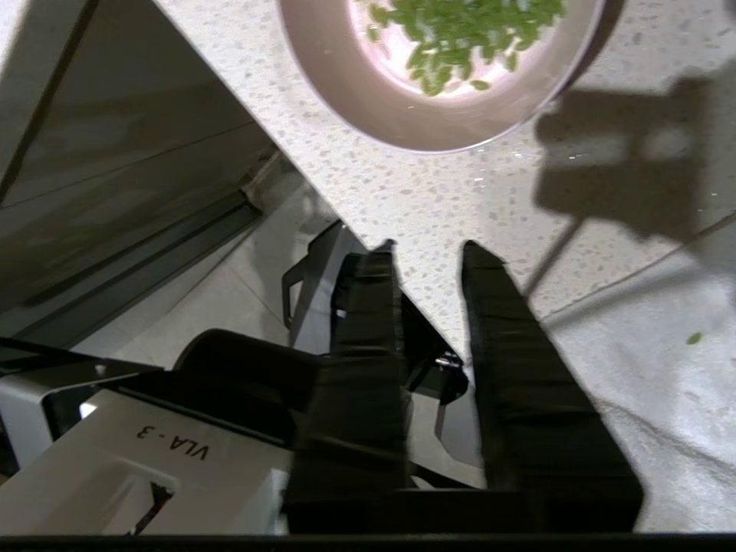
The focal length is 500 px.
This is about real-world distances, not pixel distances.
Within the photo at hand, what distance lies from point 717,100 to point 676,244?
0.064 m

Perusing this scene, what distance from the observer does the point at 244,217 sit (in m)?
1.046

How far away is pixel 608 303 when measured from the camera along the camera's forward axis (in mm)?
243

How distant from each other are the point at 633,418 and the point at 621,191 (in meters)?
0.127

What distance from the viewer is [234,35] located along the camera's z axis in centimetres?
26.0

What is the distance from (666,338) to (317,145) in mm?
208

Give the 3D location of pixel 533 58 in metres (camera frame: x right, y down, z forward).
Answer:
(0.071, -0.094, 0.208)

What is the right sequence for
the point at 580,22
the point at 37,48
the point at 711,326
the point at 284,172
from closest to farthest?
the point at 580,22 < the point at 711,326 < the point at 37,48 < the point at 284,172

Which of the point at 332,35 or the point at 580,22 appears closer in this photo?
the point at 580,22

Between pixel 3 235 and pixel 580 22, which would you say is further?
pixel 3 235

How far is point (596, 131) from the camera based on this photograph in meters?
0.214

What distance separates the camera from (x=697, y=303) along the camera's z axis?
0.742 ft

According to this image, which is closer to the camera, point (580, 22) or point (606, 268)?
point (580, 22)

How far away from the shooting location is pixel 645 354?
246mm

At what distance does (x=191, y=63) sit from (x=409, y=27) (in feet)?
1.107

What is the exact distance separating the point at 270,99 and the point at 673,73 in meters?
0.194

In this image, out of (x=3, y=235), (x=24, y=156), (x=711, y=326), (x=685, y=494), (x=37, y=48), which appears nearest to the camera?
(x=711, y=326)

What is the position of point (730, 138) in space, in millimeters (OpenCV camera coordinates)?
(150, -57, 195)

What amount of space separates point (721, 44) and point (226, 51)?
0.230 metres

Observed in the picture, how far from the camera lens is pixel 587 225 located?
9.17 inches

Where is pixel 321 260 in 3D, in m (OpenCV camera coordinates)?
(-0.085, -0.028, 0.896)

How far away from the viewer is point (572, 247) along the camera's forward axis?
0.241m

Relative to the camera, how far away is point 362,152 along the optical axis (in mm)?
263
